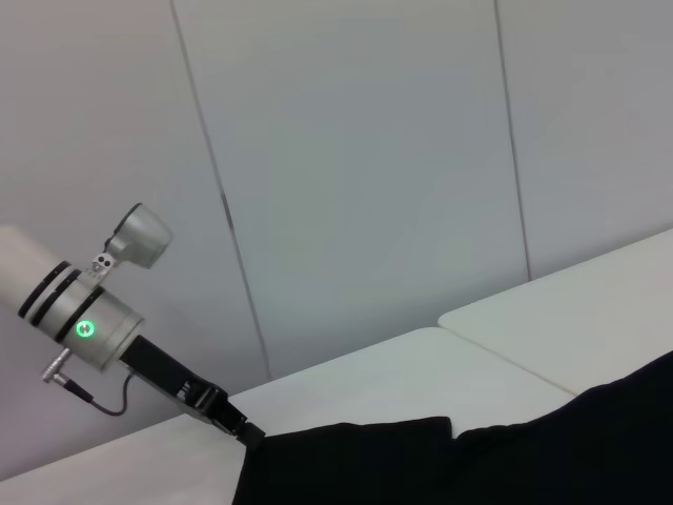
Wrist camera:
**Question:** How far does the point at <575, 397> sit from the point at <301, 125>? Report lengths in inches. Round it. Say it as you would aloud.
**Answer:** Seventeen inches

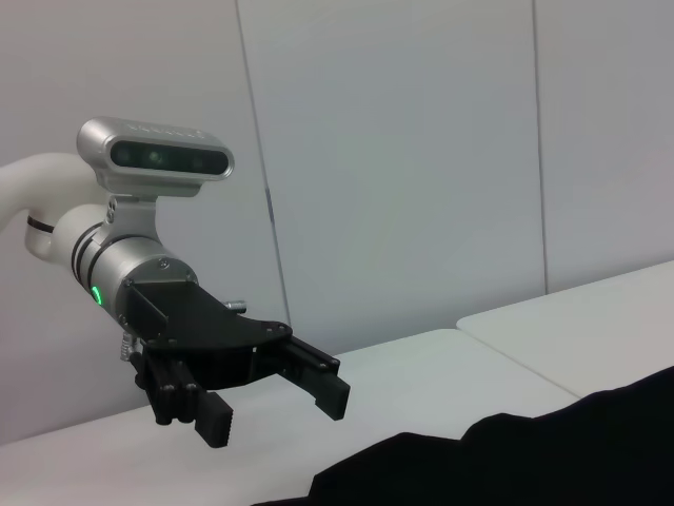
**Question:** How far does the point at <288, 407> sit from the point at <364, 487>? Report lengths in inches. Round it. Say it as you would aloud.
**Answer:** Eight inches

